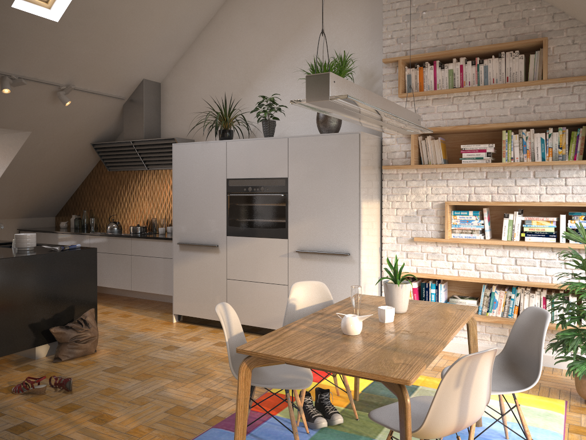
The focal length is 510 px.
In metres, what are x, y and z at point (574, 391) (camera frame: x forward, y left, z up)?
(3.71, -2.06, -1.41)

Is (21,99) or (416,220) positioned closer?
(416,220)

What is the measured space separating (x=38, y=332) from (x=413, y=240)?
3468 mm

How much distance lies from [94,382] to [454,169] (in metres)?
3.51

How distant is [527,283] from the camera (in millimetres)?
4269

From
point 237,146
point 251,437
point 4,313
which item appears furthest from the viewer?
point 237,146

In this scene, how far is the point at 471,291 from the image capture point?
15.9 feet

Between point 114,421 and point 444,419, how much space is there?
2171 millimetres

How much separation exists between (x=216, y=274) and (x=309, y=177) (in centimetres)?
150

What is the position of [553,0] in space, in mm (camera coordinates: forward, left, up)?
(4081, -2093, 1593)

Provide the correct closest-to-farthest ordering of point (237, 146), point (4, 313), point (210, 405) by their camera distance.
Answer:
point (210, 405) → point (4, 313) → point (237, 146)

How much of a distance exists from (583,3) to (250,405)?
3596 mm

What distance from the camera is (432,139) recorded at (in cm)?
488

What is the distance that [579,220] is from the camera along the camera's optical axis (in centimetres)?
418

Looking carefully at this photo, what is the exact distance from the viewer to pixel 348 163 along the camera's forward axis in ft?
15.1

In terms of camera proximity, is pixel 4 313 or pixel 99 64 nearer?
pixel 4 313

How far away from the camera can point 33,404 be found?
3.48m

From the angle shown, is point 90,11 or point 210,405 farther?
point 90,11

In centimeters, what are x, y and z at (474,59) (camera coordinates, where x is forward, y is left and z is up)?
(481, -172, 131)

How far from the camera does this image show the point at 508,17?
439 cm

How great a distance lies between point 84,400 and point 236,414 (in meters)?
1.82

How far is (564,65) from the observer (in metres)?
4.18

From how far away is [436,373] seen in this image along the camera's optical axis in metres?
4.08
